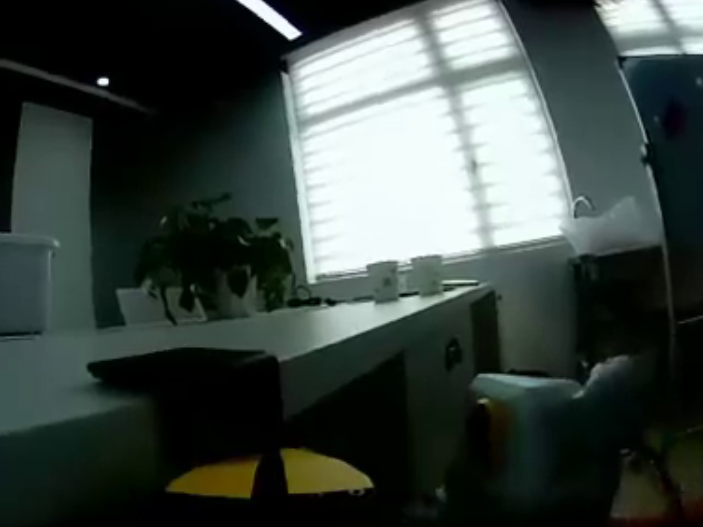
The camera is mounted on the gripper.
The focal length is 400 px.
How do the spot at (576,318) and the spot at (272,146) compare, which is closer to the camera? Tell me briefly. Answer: The spot at (576,318) is nearer the lens.
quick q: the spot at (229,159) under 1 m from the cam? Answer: no
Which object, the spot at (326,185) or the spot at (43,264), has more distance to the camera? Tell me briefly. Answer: the spot at (326,185)
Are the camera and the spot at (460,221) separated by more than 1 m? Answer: yes
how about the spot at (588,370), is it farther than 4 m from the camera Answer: no
